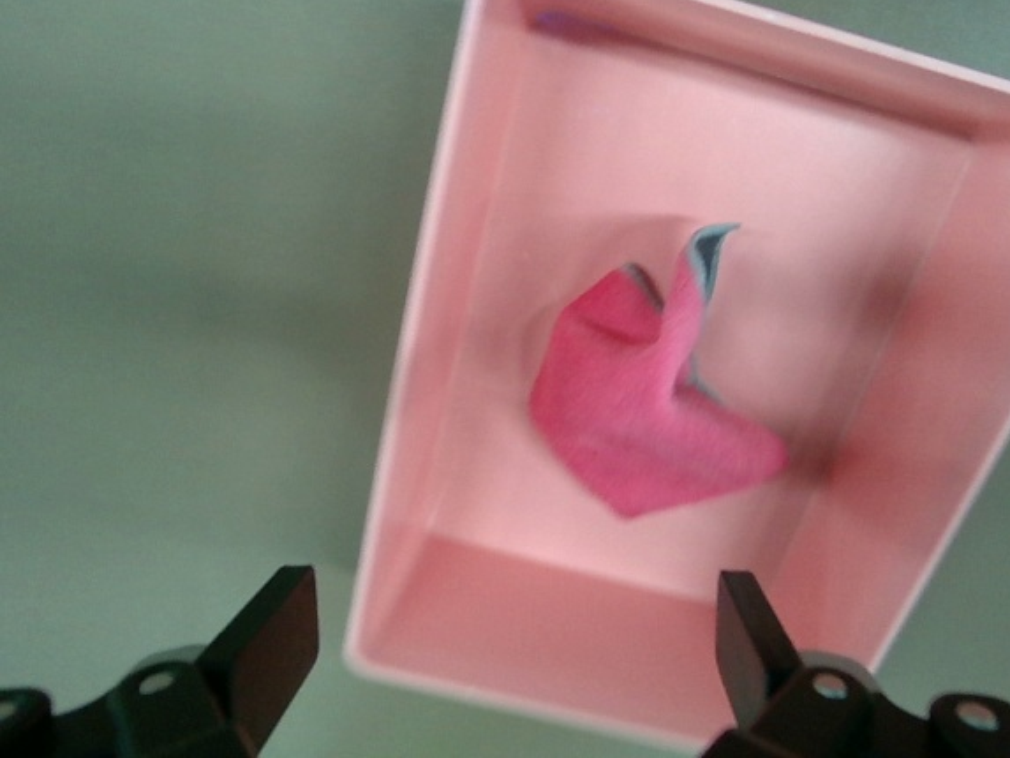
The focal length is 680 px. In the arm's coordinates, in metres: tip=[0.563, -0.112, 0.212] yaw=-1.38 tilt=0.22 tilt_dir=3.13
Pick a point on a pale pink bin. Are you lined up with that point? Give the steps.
Pale pink bin: at (929, 207)
Where the gripper would land: (557, 341)
Error right in the image ~ 0.183 m
Error up in the image ~ 0.059 m
Image right, in the arm's axes = (cos(yaw), sin(yaw)) = (cos(-1.38), sin(-1.38)) = (0.190, -0.982)
Image up, in the arm's axes = (-sin(yaw), cos(yaw)) = (0.982, 0.190)
Move = error right * image right + error up * image up = 0.183 * (0.190, -0.982) + 0.059 * (0.982, 0.190) = (0.093, -0.168) m
New position = tip + move = (0.563, -0.112) + (0.093, -0.168) = (0.656, -0.280) m
Length of the move = sqrt(0.093**2 + (-0.168)**2) = 0.192 m
Lined up (within 0.02 m)? 0.192 >= 0.02, so no
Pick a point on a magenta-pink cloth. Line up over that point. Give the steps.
Magenta-pink cloth: at (621, 406)
Where the gripper would land: (557, 341)
Error right in the image ~ 0.029 m
Error up in the image ~ -0.016 m
Image right, in the arm's axes = (cos(yaw), sin(yaw)) = (cos(-1.38), sin(-1.38)) = (0.190, -0.982)
Image up, in the arm's axes = (-sin(yaw), cos(yaw)) = (0.982, 0.190)
Move = error right * image right + error up * image up = 0.029 * (0.190, -0.982) + (-0.016) * (0.982, 0.190) = (-0.010, -0.032) m
New position = tip + move = (0.563, -0.112) + (-0.010, -0.032) = (0.553, -0.144) m
Length of the move = sqrt((-0.010)**2 + (-0.032)**2) = 0.034 m
Lined up already (within 0.02 m)? 0.034 >= 0.02, so no
